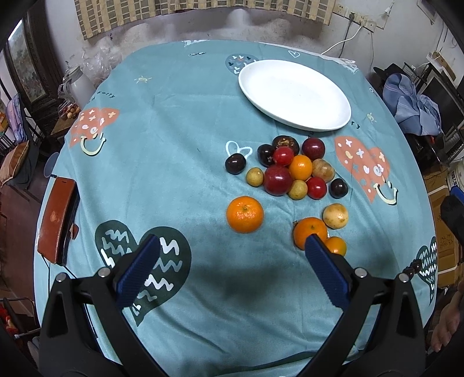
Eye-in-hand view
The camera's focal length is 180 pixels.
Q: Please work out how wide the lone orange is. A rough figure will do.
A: My estimate is 0.04m.
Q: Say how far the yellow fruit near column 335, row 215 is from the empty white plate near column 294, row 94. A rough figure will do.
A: Approximately 0.28m.
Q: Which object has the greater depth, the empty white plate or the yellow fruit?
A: The empty white plate, I'd say.
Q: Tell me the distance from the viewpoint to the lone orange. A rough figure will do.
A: Estimated at 0.20m.
